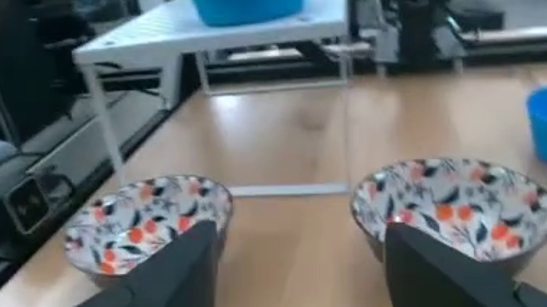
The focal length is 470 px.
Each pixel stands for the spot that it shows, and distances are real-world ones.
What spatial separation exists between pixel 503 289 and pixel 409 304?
0.022m

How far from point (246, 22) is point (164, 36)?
0.072 metres

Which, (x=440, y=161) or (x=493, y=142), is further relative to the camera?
(x=493, y=142)

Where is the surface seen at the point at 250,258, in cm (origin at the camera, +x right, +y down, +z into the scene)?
(-1.8, 8.4, 36.4)

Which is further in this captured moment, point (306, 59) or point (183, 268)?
point (306, 59)

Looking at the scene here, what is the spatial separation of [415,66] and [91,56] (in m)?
0.488

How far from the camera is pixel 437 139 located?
52.4 centimetres

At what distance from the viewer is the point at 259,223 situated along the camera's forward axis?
408mm

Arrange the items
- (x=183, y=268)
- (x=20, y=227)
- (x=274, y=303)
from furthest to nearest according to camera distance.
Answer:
(x=20, y=227) > (x=274, y=303) > (x=183, y=268)

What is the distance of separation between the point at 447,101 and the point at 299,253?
35.3 centimetres

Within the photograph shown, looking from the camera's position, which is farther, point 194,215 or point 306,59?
point 306,59

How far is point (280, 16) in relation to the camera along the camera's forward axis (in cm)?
40.8

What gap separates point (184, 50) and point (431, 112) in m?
0.336

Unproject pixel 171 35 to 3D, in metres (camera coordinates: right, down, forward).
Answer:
(-0.089, -0.103, 0.405)

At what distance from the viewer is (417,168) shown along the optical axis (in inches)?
13.60

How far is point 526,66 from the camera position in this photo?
677 millimetres

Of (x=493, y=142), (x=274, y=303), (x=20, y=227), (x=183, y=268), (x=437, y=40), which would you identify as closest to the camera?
(x=183, y=268)

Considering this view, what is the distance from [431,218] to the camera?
340mm

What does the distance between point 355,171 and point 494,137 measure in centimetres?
16.1

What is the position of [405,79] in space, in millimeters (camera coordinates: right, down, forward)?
(195, -109, 701)

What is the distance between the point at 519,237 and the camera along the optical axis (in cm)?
29.7

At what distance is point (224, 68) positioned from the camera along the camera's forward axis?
82.3cm

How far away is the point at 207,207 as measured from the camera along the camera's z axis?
1.199ft
